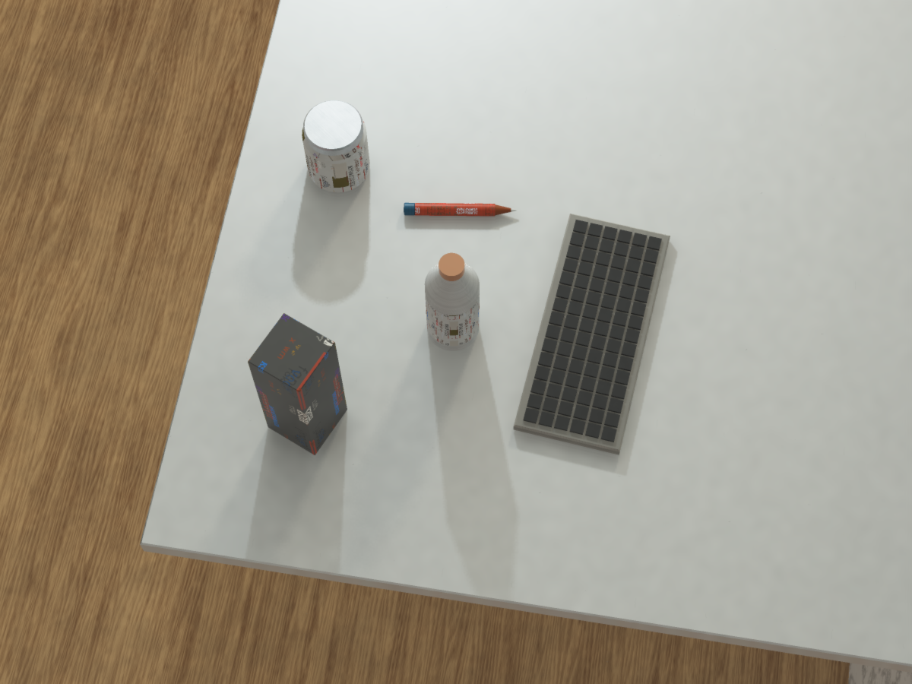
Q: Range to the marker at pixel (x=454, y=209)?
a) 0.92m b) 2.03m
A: b
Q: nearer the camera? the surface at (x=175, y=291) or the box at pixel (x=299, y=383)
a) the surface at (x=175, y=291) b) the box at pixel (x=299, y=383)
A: b
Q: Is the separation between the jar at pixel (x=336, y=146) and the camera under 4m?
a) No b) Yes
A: b
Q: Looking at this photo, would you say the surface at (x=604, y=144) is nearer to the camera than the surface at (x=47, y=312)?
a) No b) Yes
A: b
